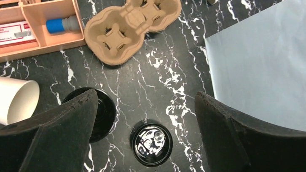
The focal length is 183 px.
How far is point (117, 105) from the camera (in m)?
0.40
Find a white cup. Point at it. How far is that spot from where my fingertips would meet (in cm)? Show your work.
Where the fingertips would meet: at (145, 94), depth ≈ 14.9 cm
White cup: at (5, 98), depth ≈ 28.6 cm
Forward = object depth - fingertip depth = 28.6 - 14.9 = 13.7 cm
Right of the fingertips ≈ -22.6 cm
Down from the fingertips ≈ 2.3 cm
Total distance = sqrt(forward^2 + right^2 + down^2) = sqrt(13.7^2 + (-22.6)^2 + 2.3^2) = 26.5 cm
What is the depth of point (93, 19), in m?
0.35
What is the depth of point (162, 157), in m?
0.39
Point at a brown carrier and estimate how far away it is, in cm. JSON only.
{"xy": [133, 22], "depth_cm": 36.8}
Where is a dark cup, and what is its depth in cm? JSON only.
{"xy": [101, 113], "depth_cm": 30.2}
